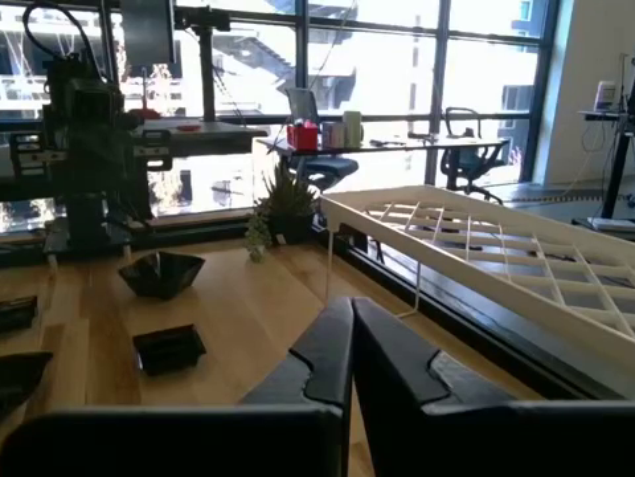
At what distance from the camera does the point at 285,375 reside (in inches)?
2.57

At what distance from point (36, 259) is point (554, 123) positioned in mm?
4937

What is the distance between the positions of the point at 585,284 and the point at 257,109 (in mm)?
3502

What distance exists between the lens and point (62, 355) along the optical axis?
42.9 cm

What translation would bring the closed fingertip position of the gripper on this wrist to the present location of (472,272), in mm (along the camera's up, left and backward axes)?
(-1, -82, -142)

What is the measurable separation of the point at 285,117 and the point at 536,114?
2.80 meters

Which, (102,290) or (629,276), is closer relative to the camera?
(629,276)

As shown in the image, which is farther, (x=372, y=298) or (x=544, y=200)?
(x=544, y=200)

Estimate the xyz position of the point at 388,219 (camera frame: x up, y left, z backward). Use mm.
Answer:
(17, -62, -376)

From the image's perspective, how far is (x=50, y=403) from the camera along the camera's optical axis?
1.194ft

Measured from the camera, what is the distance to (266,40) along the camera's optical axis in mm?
3401

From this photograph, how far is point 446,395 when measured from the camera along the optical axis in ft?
0.19

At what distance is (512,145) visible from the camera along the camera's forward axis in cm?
456.7

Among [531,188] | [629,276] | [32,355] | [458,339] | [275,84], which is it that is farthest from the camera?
[531,188]

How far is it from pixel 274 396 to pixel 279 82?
3.72 meters

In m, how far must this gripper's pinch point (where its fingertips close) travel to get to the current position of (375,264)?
0.53

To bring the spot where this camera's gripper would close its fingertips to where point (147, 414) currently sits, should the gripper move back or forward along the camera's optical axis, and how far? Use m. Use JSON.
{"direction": "back", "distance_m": 0.075}

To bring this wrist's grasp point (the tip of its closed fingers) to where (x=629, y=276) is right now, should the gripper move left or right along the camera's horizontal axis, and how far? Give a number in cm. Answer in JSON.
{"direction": "right", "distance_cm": 18.4}

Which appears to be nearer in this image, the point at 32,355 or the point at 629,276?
the point at 629,276

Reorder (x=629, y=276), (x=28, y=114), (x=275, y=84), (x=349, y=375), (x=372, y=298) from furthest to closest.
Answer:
1. (x=275, y=84)
2. (x=28, y=114)
3. (x=372, y=298)
4. (x=629, y=276)
5. (x=349, y=375)

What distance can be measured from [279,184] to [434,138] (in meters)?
3.12

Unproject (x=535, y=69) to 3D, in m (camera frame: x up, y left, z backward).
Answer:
(1.763, -2.271, -4.455)

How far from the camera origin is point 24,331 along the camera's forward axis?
0.47 meters

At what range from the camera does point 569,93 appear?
14.288ft

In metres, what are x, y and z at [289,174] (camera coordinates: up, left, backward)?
(0.108, 0.049, -0.723)

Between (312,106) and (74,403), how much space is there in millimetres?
3095

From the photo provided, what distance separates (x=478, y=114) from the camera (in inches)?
170.36
